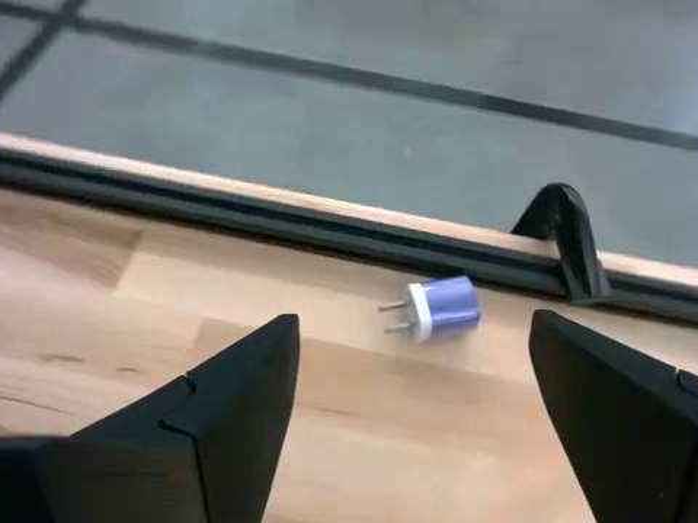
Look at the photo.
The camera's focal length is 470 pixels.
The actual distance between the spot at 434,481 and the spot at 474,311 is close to 8.8 cm.
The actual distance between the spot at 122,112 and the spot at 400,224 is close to 123.9 cm.
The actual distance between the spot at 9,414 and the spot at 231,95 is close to 122.9 cm.
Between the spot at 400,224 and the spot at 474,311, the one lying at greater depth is the spot at 400,224.
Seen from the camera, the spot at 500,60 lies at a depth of 143.8 cm.
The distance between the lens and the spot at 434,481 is 23.2 cm.
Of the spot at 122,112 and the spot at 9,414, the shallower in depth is the spot at 9,414.
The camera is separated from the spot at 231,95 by 133.5 cm.
